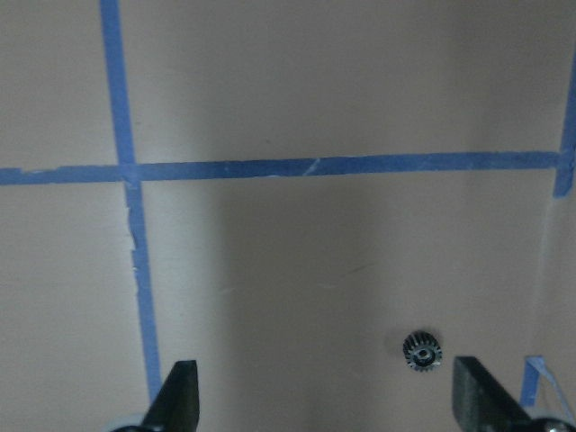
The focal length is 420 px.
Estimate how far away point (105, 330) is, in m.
0.269
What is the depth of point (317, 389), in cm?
27.4
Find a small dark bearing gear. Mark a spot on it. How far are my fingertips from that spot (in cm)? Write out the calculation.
Where the fingertips would meet: at (322, 367), depth: about 16.0 cm
Small dark bearing gear: at (423, 351), depth: about 26.0 cm
Forward = object depth - fingertip depth = 26.0 - 16.0 = 10.0 cm
Right of the fingertips: about 7.0 cm
Down from the fingertips: about 2.6 cm
Total distance = sqrt(forward^2 + right^2 + down^2) = sqrt(10.0^2 + 7.0^2 + 2.6^2) = 12.5 cm
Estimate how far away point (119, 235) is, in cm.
25.1
